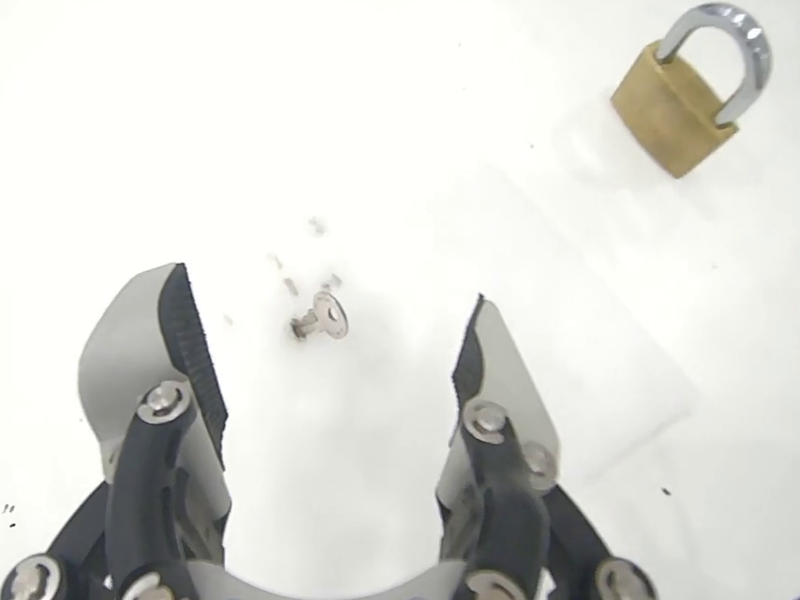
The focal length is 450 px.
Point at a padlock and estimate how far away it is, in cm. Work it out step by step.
Position in the image: (670, 109)
Edges: (635, 138), (761, 27)
Size in pixels = sqrt((761 - 635)**2 + (138 - 27)**2) = 168 px
True size ~ 5.8 cm
Distance from the camera = focal length * true size / size in pixels = 450 * 5.8 / 168 = 15.5 cm
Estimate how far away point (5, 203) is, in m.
0.235
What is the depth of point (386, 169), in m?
0.200
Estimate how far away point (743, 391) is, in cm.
16.3
